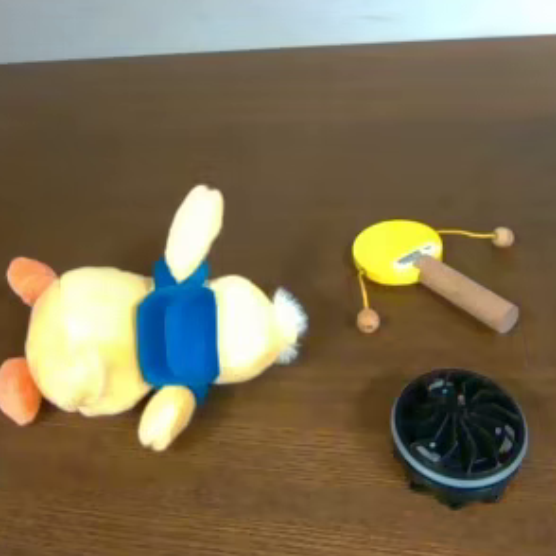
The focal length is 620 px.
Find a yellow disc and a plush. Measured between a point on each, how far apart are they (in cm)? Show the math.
Yellow disc: pixel (390, 241), depth ≈ 34.6 cm
Plush: pixel (135, 335), depth ≈ 26.4 cm
Difference across the image ≈ 13.0 cm
Depth difference = 34.6 − 26.4 = 8.2 cm
Distance = √(difference across the image² + depth difference²) = √(13.0² + 8.2²) = 15.4 cm
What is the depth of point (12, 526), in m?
0.254
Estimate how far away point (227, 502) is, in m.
0.251
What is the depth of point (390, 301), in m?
0.329
